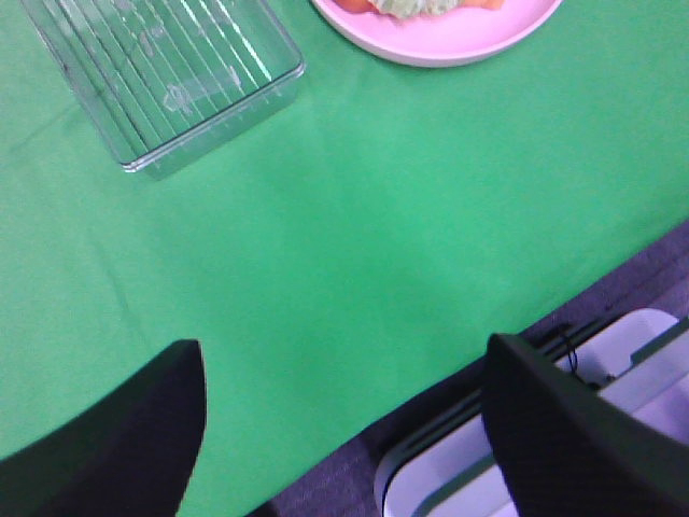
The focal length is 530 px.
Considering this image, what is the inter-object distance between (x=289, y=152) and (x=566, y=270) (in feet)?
0.692

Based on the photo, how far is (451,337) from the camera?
1.173 feet

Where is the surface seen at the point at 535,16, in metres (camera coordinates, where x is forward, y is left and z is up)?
(0.378, -0.136, 0.154)

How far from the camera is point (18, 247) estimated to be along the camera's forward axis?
0.357m

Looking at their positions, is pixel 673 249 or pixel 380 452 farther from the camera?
pixel 673 249

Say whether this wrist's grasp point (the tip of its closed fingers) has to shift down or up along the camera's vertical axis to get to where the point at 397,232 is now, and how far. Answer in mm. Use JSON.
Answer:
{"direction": "up", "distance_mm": 34}

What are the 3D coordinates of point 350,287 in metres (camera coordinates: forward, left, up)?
(0.361, -0.005, -0.035)

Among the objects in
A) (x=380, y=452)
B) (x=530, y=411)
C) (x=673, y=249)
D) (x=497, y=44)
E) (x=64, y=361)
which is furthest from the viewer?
(x=673, y=249)

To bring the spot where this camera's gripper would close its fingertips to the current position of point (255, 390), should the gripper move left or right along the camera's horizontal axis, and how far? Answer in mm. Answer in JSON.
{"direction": "left", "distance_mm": 56}

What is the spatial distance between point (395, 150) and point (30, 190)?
252mm

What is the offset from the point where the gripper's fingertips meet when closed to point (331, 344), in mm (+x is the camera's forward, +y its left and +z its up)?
(232, 8, -41)

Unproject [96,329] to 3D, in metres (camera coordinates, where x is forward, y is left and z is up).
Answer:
(0.348, 0.160, -0.061)

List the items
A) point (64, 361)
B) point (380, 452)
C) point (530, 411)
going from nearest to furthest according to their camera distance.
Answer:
point (530, 411)
point (64, 361)
point (380, 452)

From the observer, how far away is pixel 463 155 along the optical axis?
38.3cm

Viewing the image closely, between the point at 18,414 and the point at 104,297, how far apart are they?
8.6cm

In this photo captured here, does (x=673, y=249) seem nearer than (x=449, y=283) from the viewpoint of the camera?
No

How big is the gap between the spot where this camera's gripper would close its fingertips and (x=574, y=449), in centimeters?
5.3

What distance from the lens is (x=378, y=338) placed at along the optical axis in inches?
13.98

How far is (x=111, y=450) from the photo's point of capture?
0.075 metres

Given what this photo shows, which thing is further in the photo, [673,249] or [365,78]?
[673,249]

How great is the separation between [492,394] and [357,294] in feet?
0.808

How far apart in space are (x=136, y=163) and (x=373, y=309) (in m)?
0.176

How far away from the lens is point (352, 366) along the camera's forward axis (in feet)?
1.150

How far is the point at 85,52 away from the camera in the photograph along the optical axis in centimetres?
38.4

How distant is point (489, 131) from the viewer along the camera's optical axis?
1.270ft

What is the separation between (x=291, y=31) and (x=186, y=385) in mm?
341

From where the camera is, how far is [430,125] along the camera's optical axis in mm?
386
